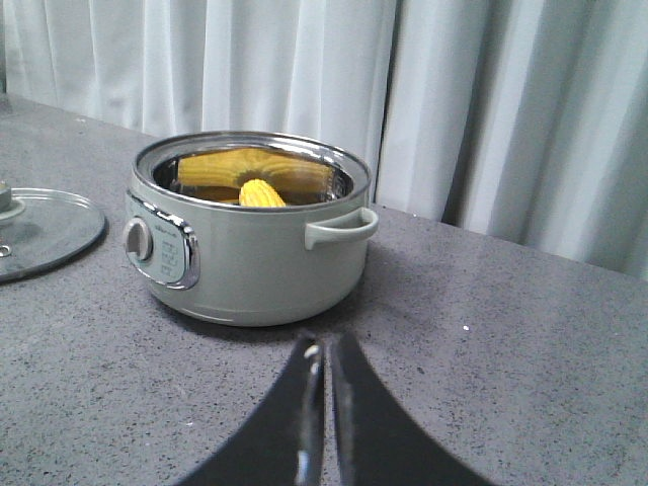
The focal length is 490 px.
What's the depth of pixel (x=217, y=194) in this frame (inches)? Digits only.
22.7
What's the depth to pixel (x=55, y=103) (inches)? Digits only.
44.9
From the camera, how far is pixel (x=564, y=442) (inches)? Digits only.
15.3
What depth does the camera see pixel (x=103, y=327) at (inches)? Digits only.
18.2
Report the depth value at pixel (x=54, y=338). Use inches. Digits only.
17.4
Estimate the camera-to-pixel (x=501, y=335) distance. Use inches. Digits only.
20.0
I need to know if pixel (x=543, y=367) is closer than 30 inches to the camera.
yes
